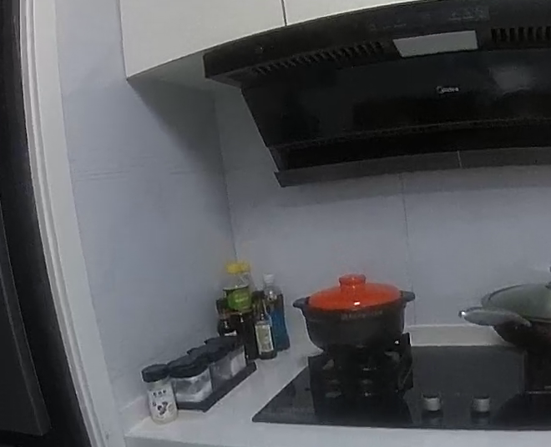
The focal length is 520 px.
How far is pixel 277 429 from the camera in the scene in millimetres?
841

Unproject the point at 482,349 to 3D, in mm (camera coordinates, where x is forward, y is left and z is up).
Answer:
(1086, -475, -272)

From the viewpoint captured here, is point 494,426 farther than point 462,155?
No

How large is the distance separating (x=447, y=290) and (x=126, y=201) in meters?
0.771

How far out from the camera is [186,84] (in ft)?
4.070

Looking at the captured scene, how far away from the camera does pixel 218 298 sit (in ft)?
4.256

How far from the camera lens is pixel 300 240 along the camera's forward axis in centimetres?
134.5

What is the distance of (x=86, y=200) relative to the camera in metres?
0.929

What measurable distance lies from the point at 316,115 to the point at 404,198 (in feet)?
0.988

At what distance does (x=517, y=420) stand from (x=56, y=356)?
0.821 metres

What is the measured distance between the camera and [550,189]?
3.527 ft

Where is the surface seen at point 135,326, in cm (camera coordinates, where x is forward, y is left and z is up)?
(99.9, 28.4, -19.9)

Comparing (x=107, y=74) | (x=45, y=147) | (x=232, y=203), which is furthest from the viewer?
(x=232, y=203)

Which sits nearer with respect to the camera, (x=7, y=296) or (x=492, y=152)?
(x=7, y=296)

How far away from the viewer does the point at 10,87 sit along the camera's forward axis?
2.792ft

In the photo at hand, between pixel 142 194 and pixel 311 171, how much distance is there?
40.5 cm

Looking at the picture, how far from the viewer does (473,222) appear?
115.9 centimetres

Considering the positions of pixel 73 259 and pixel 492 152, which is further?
pixel 492 152

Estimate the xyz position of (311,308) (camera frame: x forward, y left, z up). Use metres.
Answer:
(0.999, -0.071, -0.168)

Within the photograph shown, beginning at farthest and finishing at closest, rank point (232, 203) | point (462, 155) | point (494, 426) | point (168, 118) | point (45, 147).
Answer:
point (232, 203) > point (168, 118) > point (462, 155) > point (45, 147) > point (494, 426)

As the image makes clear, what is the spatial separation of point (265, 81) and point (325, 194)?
35.3 centimetres

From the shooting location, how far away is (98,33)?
3.274ft

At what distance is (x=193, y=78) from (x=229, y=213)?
1.299ft
